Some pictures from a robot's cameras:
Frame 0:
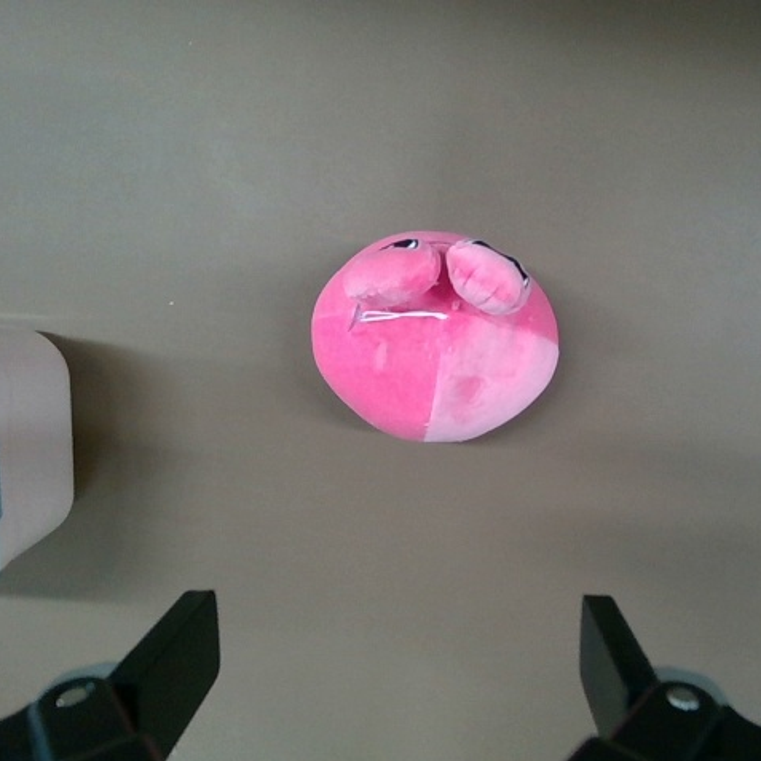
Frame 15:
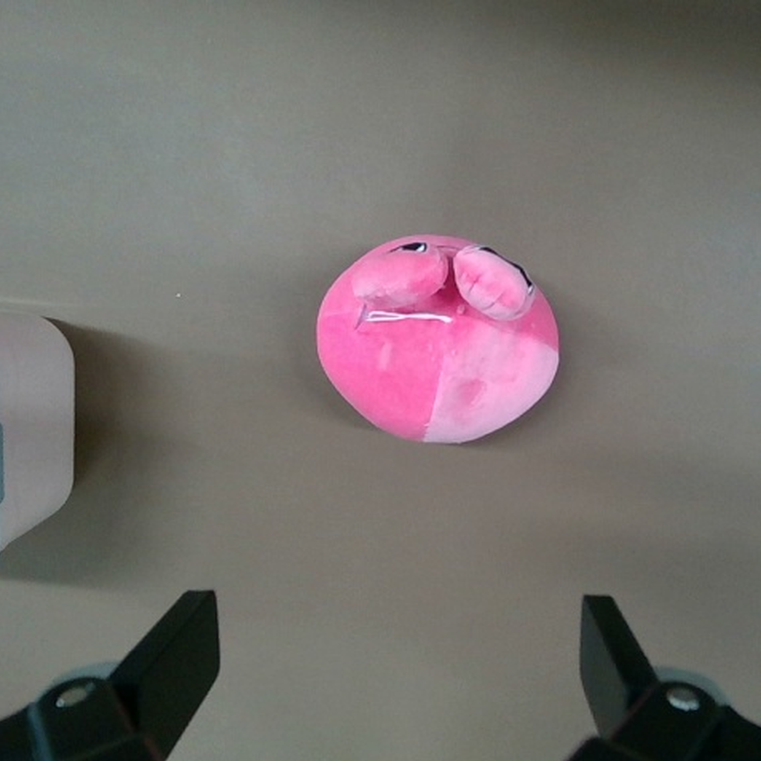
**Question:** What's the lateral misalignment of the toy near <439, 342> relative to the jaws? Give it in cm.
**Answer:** right: 0.8

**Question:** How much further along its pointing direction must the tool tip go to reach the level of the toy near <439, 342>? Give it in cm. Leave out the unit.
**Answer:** 26.0

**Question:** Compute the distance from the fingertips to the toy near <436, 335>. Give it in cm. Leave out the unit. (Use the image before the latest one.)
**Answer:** 26.0

